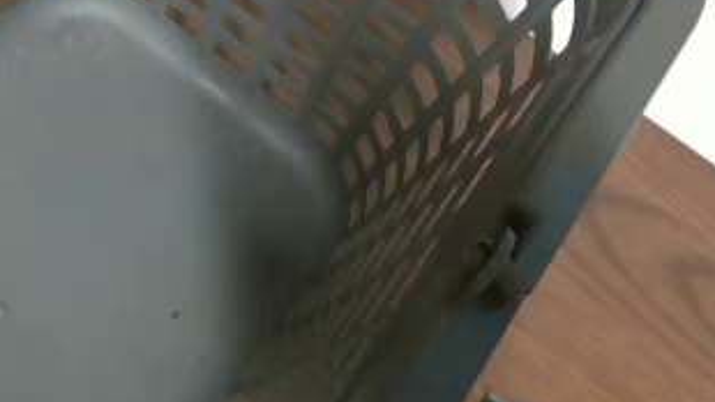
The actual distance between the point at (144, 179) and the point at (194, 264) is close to 6 centimeters.
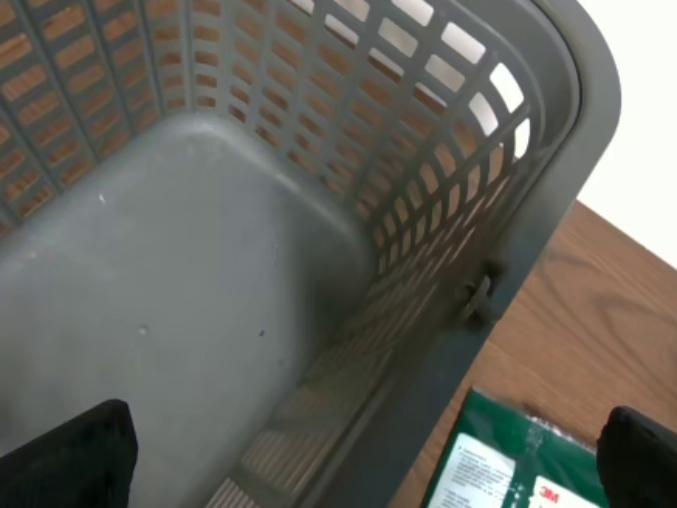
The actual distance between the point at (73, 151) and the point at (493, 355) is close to 39 centimeters.
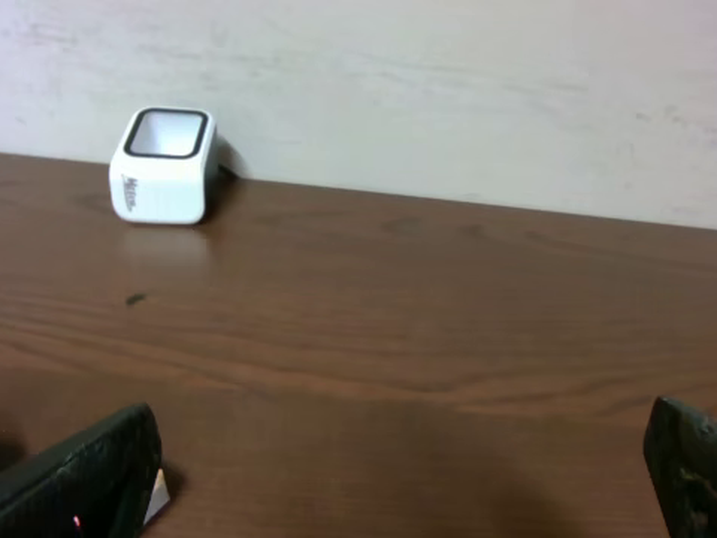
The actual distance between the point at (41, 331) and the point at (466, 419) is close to 30 centimeters.
